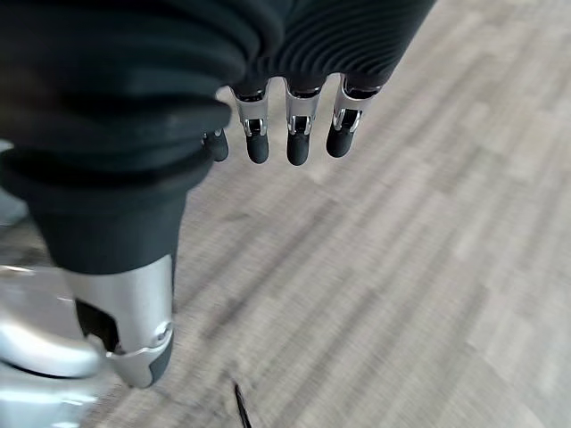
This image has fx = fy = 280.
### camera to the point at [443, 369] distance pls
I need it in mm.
Depth: 593 mm.

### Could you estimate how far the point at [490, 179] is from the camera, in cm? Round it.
77 cm from the camera.

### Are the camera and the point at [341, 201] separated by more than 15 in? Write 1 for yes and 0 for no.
1

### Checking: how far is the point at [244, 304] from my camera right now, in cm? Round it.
Roughly 54 cm from the viewpoint.

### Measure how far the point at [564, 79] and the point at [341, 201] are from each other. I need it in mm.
Looks like 1070 mm.

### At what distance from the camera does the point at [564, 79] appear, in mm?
Close to 990 mm.

